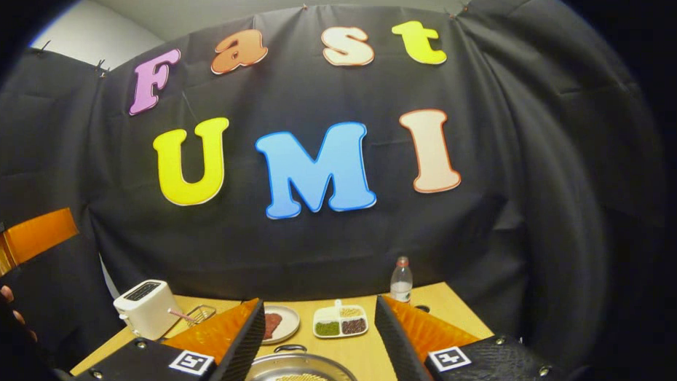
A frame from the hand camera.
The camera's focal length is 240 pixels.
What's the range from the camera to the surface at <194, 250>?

687 mm

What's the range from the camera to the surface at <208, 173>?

673 mm

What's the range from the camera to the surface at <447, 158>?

712 mm

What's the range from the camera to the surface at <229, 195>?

690 mm

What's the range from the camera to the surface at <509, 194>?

693 mm

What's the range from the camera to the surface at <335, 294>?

731 mm

